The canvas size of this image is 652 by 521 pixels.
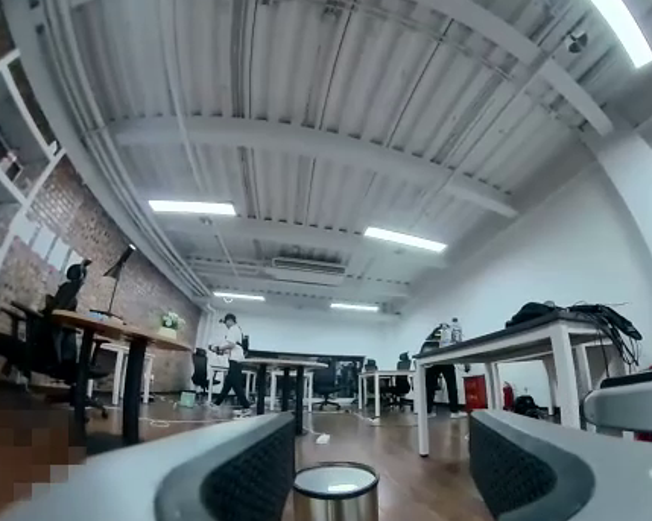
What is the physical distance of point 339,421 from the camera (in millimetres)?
2704

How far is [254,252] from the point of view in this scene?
4.854 metres

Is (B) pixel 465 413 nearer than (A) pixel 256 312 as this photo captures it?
Yes

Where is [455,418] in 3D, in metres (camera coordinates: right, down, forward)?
(1.624, 2.080, 2.234)

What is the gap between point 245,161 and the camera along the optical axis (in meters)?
2.977

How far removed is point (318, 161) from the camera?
288.7 cm

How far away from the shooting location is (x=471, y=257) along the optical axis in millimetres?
3439

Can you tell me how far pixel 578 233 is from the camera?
159.0cm

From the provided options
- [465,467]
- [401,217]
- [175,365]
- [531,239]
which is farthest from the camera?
[175,365]

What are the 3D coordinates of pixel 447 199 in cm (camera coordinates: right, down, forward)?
(170.7, -94.7, 303.3)

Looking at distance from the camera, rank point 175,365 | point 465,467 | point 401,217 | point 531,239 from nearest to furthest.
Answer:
1. point 465,467
2. point 531,239
3. point 401,217
4. point 175,365

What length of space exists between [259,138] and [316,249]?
2.594m

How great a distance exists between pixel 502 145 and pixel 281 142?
246.6 cm

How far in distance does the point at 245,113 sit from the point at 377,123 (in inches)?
55.19

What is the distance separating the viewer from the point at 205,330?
593.9 centimetres

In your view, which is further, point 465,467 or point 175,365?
point 175,365

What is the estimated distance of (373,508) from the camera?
37.2 cm

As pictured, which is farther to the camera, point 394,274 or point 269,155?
point 394,274

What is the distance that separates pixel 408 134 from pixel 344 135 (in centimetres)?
70.0

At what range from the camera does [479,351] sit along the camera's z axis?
35.31 inches

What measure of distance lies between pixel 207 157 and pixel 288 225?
156.7 cm

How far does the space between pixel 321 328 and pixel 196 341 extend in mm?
3403

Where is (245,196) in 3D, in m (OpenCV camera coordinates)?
(-1.208, -0.956, 3.519)
